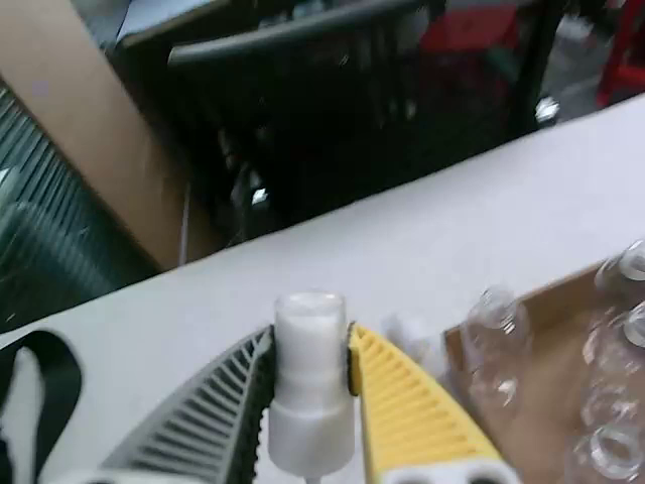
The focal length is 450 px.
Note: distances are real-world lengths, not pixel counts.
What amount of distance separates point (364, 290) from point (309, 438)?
1.018 feet

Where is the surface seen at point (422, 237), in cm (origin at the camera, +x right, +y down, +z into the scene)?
(9.6, -0.6, 44.2)

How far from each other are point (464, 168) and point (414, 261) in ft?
0.391

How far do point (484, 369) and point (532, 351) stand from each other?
0.130 ft

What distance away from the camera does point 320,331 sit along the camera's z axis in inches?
4.72

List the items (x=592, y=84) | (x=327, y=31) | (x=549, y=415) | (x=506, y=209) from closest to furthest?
(x=549, y=415) < (x=506, y=209) < (x=327, y=31) < (x=592, y=84)

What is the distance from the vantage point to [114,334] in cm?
51.8

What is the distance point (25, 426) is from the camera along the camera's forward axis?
452 mm

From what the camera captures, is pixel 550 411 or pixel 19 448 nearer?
pixel 550 411

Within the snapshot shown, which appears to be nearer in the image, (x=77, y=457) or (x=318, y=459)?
(x=318, y=459)

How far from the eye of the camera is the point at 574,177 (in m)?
0.418

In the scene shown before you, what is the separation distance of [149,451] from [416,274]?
0.361 m

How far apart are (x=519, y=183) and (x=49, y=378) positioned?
52.7 cm

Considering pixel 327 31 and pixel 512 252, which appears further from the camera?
pixel 327 31

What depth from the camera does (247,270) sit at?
0.502m

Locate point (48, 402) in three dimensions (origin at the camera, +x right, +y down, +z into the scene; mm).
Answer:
(-285, 165, 472)

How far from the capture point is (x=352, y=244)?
0.472 metres

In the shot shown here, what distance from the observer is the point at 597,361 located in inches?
12.97

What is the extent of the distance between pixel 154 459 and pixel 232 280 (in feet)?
1.409

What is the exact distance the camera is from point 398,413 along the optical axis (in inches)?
3.64

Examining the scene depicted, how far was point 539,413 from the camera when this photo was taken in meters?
0.317

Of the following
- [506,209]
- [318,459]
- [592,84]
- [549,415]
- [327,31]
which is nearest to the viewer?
[318,459]

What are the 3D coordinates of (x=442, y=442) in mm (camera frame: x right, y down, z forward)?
(22, 36, 83)
